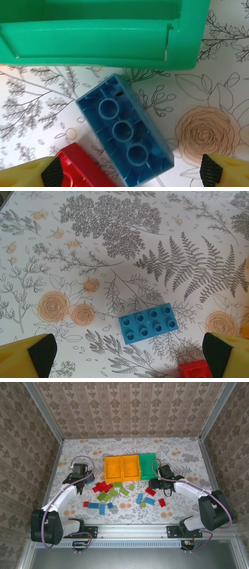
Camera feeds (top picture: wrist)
If I wanted my jaws lined up with the red brick at column 88, row 184, how far would I slide sideways? A rough figure will do.
left by 3cm
How far are you from the upturned blue brick at column 125, row 130? Measure from the fingertips. A rough figure will do.
3cm
In the gripper's frame of reference, is the red brick at column 88, row 184 up or down from the jaws' axis, and how much? A rough figure will do.
down by 4cm
